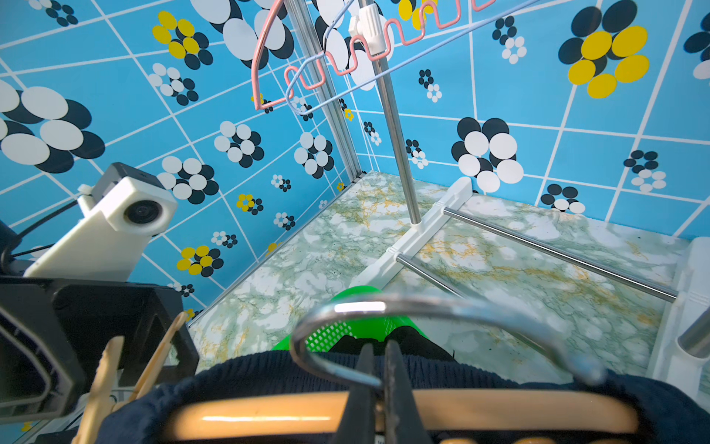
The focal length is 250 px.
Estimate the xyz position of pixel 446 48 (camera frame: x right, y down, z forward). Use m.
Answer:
(0.151, -0.309, 0.488)

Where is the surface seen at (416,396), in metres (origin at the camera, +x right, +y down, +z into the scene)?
(0.018, 0.062, 0.092)

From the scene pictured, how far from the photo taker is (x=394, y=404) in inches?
2.56

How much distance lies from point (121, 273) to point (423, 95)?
586 mm

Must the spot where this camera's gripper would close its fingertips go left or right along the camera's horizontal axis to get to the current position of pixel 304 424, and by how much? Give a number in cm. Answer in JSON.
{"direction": "left", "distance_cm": 2.5}

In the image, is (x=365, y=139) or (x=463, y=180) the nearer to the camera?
(x=463, y=180)

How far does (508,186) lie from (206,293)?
31.89 inches

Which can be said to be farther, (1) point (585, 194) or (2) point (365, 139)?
(2) point (365, 139)

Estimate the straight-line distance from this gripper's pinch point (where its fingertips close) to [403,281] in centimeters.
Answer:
42.3

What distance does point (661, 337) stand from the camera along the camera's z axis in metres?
0.316

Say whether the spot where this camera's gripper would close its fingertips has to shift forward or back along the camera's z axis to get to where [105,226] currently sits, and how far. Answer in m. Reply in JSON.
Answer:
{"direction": "forward", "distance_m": 0.078}

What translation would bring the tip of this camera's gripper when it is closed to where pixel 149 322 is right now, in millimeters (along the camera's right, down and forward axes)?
(-170, 25, 96)

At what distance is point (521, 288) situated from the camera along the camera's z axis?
42.7 cm

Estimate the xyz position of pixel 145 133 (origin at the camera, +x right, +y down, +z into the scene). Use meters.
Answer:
(-0.463, -0.161, 0.511)

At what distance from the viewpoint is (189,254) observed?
0.623 metres

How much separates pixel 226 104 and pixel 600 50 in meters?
0.722

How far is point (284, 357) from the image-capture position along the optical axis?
140 millimetres

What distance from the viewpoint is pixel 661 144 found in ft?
1.198

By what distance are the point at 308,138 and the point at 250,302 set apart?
1.556 feet

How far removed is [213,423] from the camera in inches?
3.84

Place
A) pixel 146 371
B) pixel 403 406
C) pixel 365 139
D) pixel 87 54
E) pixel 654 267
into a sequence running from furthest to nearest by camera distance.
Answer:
pixel 365 139, pixel 87 54, pixel 654 267, pixel 146 371, pixel 403 406

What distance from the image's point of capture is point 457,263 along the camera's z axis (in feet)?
1.646

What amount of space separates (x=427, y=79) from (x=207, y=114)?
1.684ft

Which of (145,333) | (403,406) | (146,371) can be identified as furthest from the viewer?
(145,333)

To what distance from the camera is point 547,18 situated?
1.215 ft

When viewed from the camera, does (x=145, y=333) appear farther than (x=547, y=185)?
No

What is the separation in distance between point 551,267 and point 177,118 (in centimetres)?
80.3
